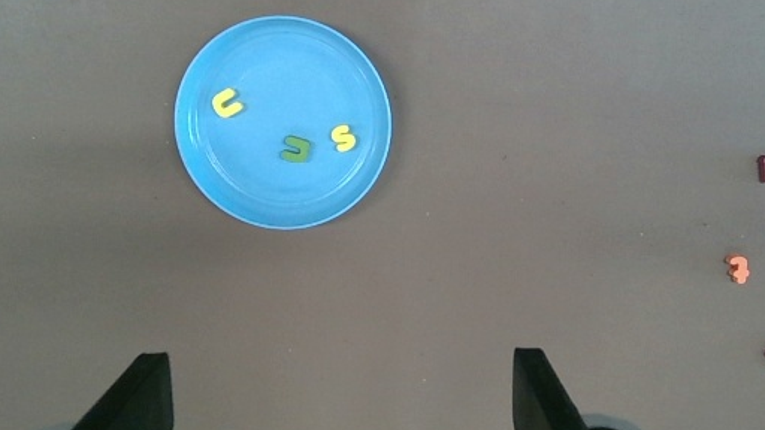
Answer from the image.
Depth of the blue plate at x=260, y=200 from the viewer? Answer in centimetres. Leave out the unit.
55.8

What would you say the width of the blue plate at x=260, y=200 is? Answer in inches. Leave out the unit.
7.9

